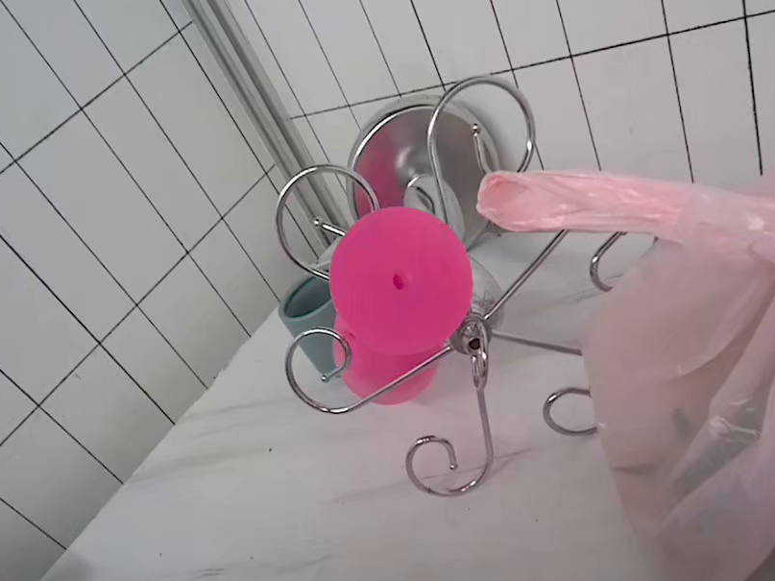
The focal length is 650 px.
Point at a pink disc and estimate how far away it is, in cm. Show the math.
Location: (397, 262)
Edges: (330, 281), (472, 281)
Size in the image = 472 − 330 = 142 px
Real size ≈ 7.6 cm
Distance = focal length × real size / size in the image = 650 × 7.6 / 142 = 34.8 cm
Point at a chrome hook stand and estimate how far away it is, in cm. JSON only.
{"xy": [468, 334], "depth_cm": 35.9}
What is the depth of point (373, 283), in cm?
34.8
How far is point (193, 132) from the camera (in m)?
0.730
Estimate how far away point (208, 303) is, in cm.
76.6
